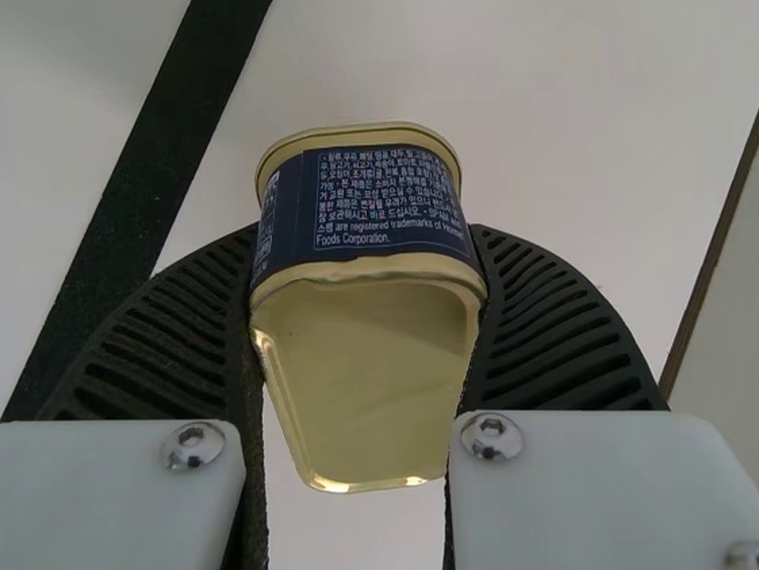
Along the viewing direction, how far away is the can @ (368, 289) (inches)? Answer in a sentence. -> The can @ (368, 289) is at a depth of 3.7 in.
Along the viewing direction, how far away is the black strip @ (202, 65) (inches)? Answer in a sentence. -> The black strip @ (202, 65) is at a depth of 7.4 in.
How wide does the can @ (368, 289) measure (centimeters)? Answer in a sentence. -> A gripper closing on the can @ (368, 289) needs an opening of about 4.2 cm.
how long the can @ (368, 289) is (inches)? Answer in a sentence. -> The estimate for the length of the can @ (368, 289) is 3.3 in.
